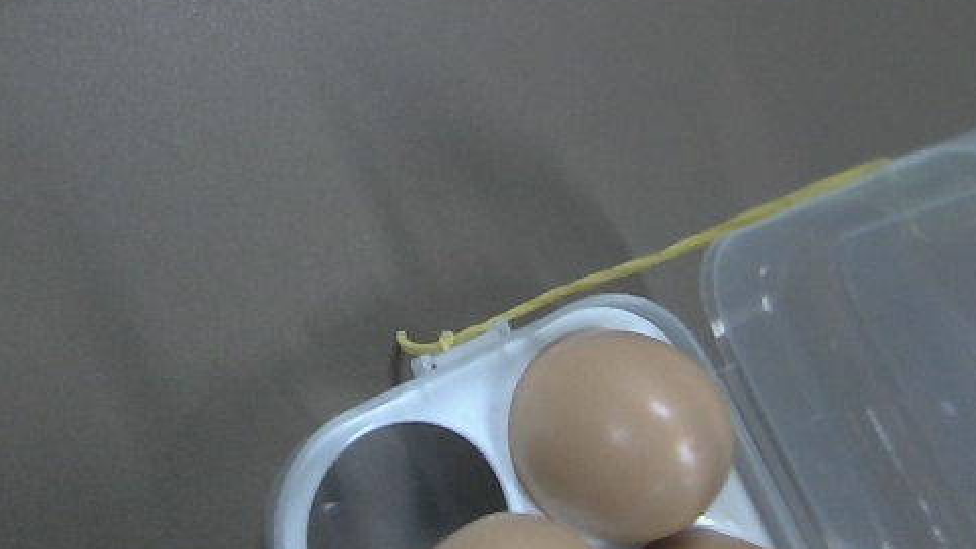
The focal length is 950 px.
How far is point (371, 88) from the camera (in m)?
0.249
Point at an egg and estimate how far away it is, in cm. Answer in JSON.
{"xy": [621, 421], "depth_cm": 18.2}
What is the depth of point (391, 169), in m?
0.243
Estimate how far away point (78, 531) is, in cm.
19.6
